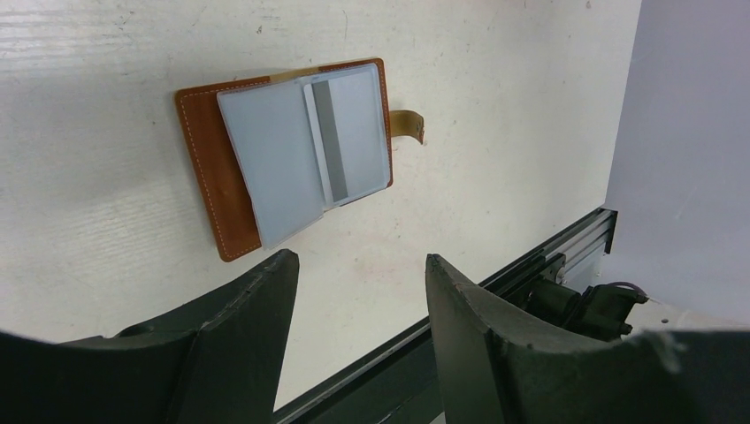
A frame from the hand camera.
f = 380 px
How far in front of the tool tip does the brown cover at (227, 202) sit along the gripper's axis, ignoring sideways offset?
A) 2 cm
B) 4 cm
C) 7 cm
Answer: C
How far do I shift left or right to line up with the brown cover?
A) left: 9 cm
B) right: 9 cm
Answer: A
